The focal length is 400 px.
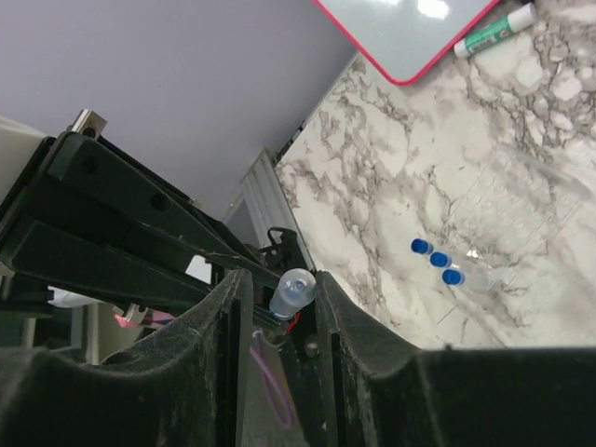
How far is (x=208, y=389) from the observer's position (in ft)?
0.24

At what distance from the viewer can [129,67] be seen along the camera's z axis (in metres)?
0.58

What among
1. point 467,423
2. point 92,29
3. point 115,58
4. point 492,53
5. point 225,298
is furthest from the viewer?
point 115,58

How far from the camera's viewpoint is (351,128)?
1.934 feet

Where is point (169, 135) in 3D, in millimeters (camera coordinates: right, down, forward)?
(-215, -147, 677)

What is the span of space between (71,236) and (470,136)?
0.40 metres

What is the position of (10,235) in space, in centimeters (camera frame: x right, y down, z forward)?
(-11.3, 0.5, 15.6)

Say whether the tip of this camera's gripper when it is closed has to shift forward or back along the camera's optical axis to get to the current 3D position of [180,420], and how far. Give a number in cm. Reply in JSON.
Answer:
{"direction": "back", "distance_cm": 9.1}

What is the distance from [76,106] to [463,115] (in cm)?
53.7

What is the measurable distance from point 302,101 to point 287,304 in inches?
22.63

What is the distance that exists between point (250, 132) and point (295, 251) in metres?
0.24

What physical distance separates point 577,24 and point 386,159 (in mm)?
234

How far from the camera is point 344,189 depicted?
57.5 centimetres

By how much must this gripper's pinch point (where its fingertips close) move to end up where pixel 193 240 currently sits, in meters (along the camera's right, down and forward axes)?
(-0.043, -0.012, 0.038)

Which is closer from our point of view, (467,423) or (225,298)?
(467,423)

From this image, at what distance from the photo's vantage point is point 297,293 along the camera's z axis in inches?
7.15

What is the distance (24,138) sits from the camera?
0.17 m

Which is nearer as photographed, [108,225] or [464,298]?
[108,225]

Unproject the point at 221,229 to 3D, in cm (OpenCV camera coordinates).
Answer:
(-4.6, 0.4, 24.0)

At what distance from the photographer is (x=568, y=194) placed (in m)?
0.35

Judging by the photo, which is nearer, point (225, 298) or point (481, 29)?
point (225, 298)

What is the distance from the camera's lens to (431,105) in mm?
486

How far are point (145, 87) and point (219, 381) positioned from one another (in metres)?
0.61

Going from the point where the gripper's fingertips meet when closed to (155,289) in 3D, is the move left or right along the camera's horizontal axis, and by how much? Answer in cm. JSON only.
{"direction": "left", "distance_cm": 5.9}

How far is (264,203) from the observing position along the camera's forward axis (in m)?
0.73

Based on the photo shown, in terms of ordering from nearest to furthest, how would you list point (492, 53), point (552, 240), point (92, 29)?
1. point (552, 240)
2. point (492, 53)
3. point (92, 29)

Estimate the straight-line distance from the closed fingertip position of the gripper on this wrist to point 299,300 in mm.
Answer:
36
